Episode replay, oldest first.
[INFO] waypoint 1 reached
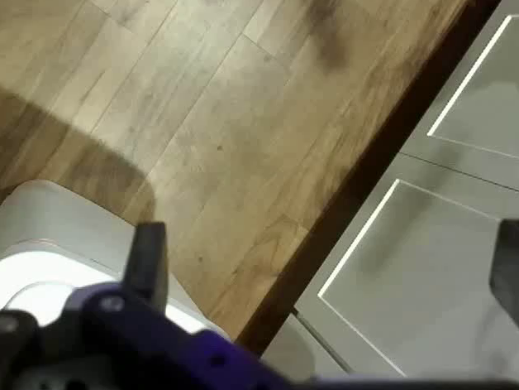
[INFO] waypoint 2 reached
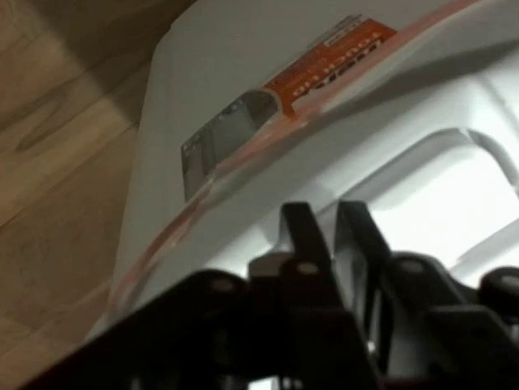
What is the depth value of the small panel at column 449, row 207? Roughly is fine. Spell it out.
One hundred seventy-four millimetres
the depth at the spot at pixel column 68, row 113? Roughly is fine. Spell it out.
Six hundred ninety-eight millimetres
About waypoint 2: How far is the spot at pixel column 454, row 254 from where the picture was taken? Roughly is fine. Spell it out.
One hundred seventy-seven millimetres
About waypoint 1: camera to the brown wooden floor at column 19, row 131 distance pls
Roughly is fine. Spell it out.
One thousand one hundred thirty-five millimetres
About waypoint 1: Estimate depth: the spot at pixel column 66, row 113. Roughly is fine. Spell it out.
One thousand one hundred fifty-eight millimetres
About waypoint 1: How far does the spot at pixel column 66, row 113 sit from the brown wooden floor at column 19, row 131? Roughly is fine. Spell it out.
Ninety-five millimetres
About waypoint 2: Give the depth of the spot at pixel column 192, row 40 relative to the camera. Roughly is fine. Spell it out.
Five hundred nine millimetres
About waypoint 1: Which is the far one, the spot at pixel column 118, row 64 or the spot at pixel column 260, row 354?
The spot at pixel column 260, row 354
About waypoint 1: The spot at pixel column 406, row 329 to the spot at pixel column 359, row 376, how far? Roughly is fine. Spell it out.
One hundred fifteen millimetres
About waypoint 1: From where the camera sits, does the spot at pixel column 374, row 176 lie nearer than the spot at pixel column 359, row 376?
No
